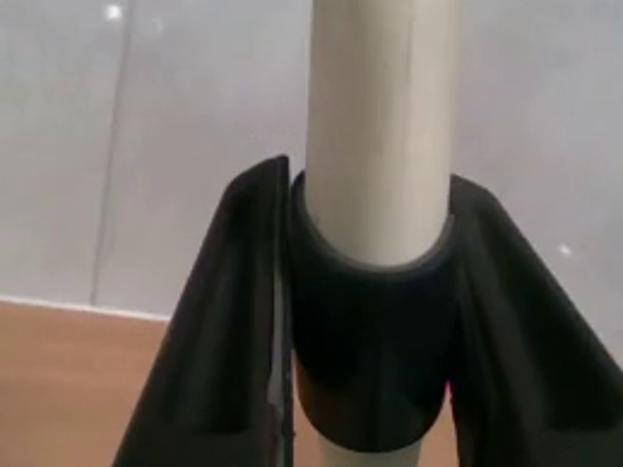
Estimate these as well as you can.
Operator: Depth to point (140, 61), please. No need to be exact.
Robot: 0.60m
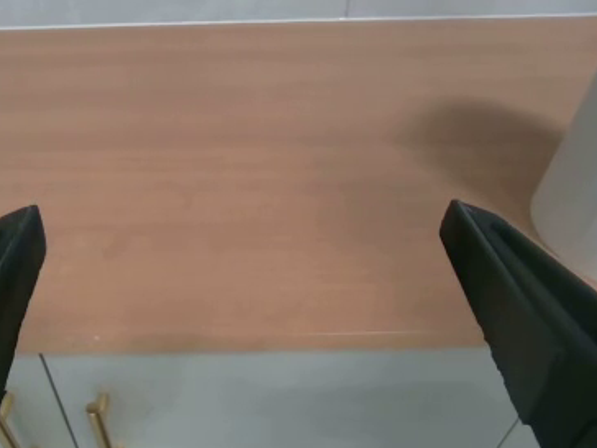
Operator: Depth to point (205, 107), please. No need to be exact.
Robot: 0.60m
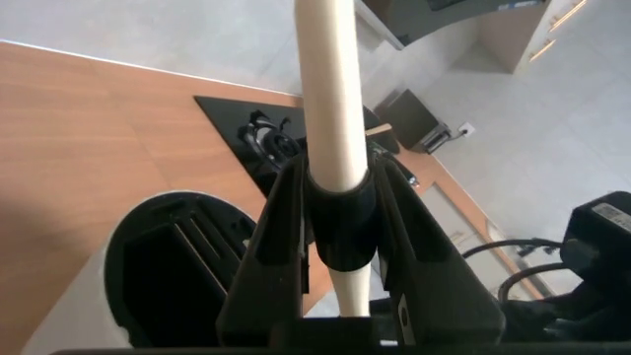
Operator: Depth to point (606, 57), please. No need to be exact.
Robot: 1.47m
